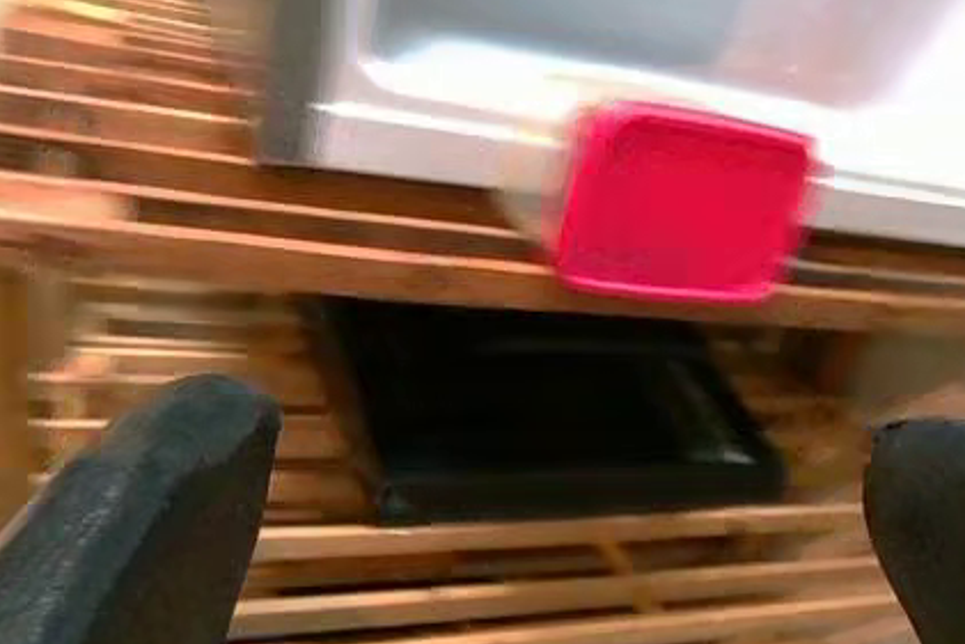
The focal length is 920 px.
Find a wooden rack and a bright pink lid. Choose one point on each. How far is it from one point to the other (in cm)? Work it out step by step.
Wooden rack: pixel (115, 225), depth ~ 25.7 cm
Bright pink lid: pixel (684, 198), depth ~ 29.6 cm
Gap across the image ~ 16.7 cm
Depth gap = 29.6 - 25.7 = 3.9 cm
Distance = sqrt(gap across the image**2 + depth gap**2) = sqrt(16.7**2 + 3.9**2) = 17.1 cm
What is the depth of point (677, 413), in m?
0.558
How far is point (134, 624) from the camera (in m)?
0.066
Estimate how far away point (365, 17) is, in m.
0.315
